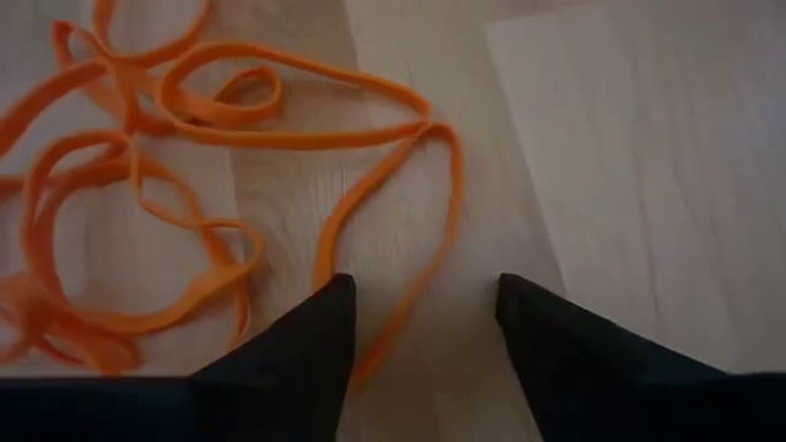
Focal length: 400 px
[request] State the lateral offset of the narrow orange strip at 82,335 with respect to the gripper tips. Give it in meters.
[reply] 0.096 left
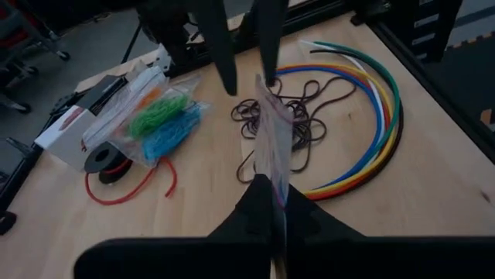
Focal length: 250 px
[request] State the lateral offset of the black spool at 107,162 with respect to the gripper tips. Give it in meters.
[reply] 0.234 left
